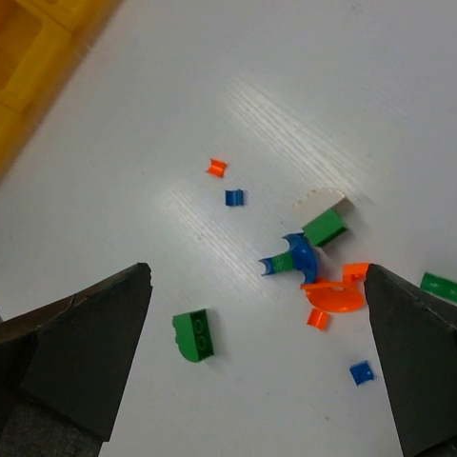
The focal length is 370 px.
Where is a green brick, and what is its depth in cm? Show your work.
Location: (328, 226)
Edge pixels: (307, 239), (340, 218)
Span in the image = sqrt((340 - 307)**2 + (239 - 218)**2) = 39 px
Actual span ~ 3.3 cm
Depth = focal length * actual span / span in the image = 370 * 3.3 / 39 = 31.3 cm
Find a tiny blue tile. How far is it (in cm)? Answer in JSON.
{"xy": [362, 373], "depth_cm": 32.3}
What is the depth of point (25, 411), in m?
0.075
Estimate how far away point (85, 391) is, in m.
0.099
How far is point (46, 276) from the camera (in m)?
0.464
